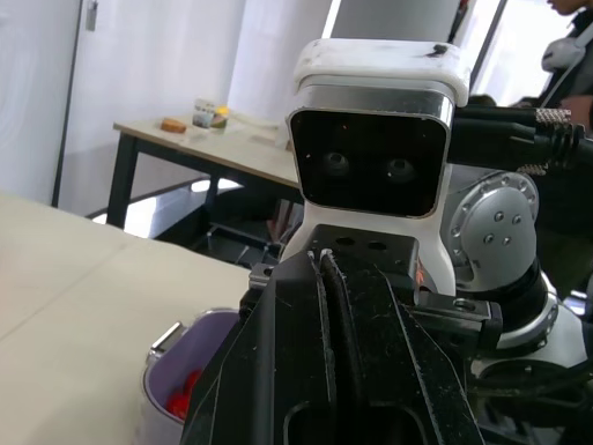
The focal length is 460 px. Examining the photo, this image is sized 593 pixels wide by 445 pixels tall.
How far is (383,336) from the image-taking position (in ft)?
0.212

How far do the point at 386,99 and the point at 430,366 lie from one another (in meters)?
0.073

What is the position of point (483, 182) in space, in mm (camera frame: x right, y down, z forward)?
(87, -19, 215)

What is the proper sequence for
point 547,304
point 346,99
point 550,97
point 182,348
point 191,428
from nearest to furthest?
point 191,428, point 346,99, point 547,304, point 182,348, point 550,97

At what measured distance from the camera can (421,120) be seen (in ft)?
0.367

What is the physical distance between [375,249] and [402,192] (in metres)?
0.019

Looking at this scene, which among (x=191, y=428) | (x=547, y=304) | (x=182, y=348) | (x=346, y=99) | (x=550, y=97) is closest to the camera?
(x=191, y=428)

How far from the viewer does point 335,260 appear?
82mm

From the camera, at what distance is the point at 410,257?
13.3 cm

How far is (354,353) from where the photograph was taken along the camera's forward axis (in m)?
0.062

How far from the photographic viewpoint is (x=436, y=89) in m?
0.116

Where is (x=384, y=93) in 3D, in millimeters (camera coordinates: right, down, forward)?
(22, -33, 116)

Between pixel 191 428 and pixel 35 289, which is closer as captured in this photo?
pixel 191 428

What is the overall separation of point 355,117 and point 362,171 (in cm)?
2.0

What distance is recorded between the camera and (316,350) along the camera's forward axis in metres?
0.061

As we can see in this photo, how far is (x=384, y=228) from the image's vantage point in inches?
5.74

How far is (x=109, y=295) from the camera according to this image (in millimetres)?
499

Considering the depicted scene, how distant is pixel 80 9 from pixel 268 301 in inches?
48.22

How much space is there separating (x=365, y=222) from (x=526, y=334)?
0.491 feet

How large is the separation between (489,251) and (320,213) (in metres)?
0.117

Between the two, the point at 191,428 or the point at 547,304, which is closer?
the point at 191,428

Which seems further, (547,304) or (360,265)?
(547,304)

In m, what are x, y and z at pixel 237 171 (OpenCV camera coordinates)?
(-0.153, -0.131, 1.174)
